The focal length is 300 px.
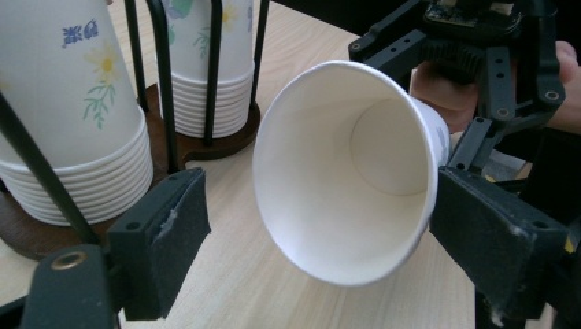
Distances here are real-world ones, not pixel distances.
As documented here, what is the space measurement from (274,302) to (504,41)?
0.192m

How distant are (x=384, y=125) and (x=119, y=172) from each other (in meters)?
0.140

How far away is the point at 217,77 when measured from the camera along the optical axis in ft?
0.640

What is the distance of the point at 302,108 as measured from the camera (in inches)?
4.75

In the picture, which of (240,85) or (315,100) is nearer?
(315,100)

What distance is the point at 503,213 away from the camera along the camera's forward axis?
58mm

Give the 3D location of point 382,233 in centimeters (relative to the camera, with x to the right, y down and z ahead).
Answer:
(4.0, 3.0, 12.8)

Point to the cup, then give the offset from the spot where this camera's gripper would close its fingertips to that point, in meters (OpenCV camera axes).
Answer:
(343, 170), offset (0.017, -0.004, 0.039)

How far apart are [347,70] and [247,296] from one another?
137 mm

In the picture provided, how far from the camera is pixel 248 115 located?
26.8 centimetres

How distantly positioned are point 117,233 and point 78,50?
9.2 cm

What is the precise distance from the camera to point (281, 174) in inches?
5.09

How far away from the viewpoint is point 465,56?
16.8cm

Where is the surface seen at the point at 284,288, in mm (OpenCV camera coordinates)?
(-4, 75, 181)

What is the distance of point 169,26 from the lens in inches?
7.20

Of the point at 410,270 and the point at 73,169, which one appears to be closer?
the point at 73,169

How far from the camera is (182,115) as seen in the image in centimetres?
22.2

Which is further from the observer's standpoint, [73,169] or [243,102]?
[243,102]
